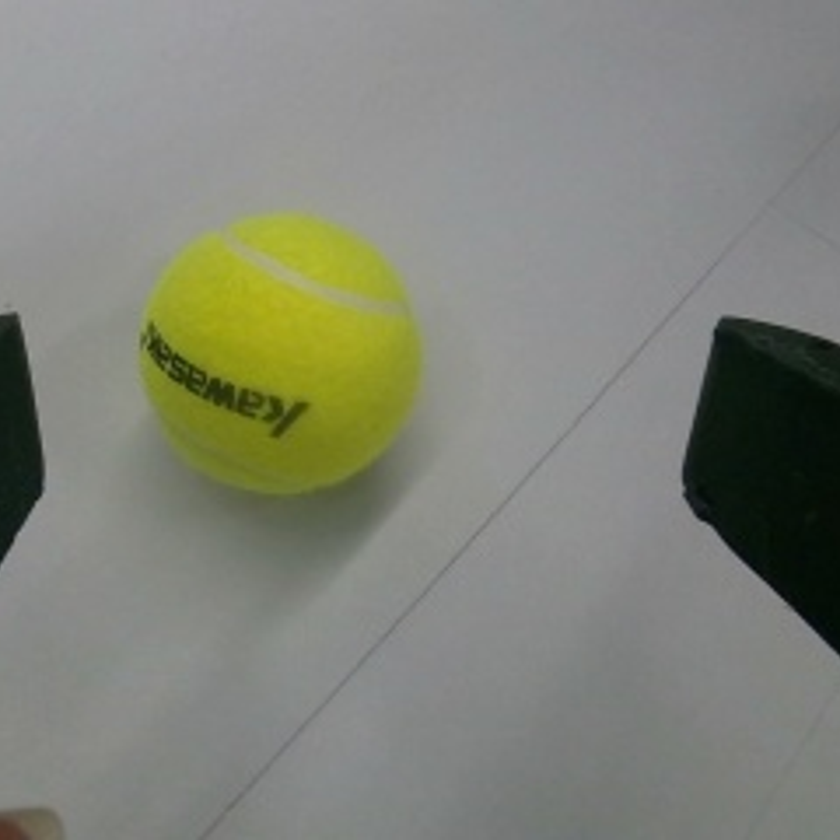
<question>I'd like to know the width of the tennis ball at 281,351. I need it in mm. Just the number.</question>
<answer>61</answer>
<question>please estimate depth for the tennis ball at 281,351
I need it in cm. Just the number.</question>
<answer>15.3</answer>
